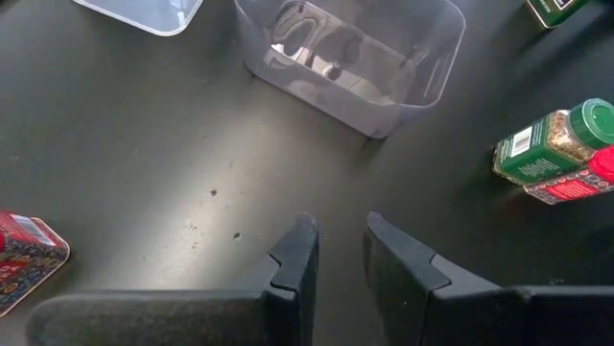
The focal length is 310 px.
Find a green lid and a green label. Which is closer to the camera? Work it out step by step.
Green lid: at (591, 118), depth: about 27.2 cm
Green label: at (528, 161), depth: about 32.7 cm
Depths: 27.2 < 32.7
Closer: green lid
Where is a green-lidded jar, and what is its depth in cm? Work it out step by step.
Position in the image: (553, 147)
Endpoints: (546, 116), (566, 172)
Apparent span = sqrt((566 - 546)^2 + (172 - 116)^2) = 59 px
Physical span: about 6.0 cm
Depth = focal length * physical span / apparent span = 310 * 6.0 / 59 = 31.5 cm
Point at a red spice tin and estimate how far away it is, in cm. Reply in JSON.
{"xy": [35, 251], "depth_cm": 22.1}
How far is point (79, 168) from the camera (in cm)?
28.2
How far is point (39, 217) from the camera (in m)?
0.264
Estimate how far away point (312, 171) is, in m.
0.326
